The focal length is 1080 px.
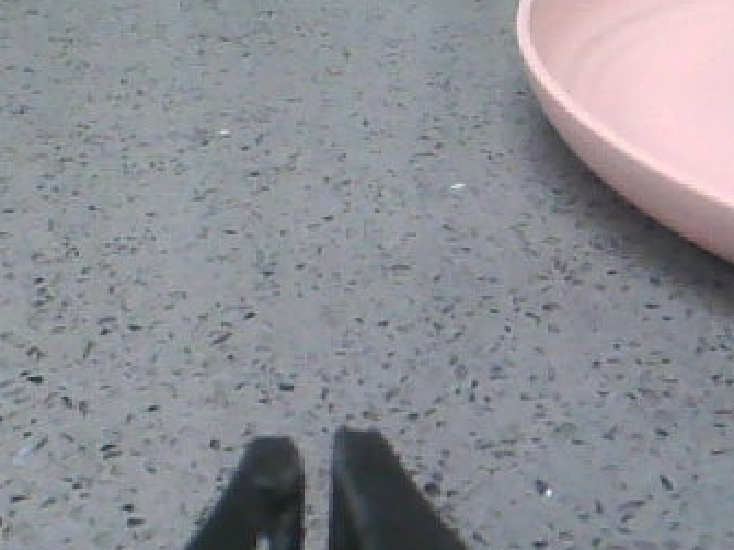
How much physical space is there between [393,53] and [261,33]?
0.04 meters

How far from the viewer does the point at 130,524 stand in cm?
16.9

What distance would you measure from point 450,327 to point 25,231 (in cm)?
9.6

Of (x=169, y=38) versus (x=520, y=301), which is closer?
(x=520, y=301)

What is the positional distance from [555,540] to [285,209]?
0.343 ft

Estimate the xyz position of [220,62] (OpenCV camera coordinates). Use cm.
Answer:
(-4.2, -6.1, 30.9)

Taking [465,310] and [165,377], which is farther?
[465,310]

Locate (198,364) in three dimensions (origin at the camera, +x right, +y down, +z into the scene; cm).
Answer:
(-3.2, 1.7, 20.1)

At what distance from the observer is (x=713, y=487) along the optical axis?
18.2 cm

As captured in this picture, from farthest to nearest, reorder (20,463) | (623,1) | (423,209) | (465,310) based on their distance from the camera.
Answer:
(623,1) > (423,209) > (465,310) > (20,463)

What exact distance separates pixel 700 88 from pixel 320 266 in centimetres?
13.0

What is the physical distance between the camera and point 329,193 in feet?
0.83

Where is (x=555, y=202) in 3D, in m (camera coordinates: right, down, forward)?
(0.043, -0.017, 0.252)

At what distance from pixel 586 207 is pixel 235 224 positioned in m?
0.08

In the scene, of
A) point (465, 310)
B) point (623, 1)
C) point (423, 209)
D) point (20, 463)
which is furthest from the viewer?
point (623, 1)

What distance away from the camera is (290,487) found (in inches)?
3.88

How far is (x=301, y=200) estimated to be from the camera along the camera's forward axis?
249 millimetres

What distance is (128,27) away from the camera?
0.33 m

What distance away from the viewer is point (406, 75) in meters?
0.30

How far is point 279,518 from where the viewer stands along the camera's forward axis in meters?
0.09

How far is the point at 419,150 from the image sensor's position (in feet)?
0.89

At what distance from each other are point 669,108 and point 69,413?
6.97 inches

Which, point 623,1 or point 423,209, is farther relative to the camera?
point 623,1
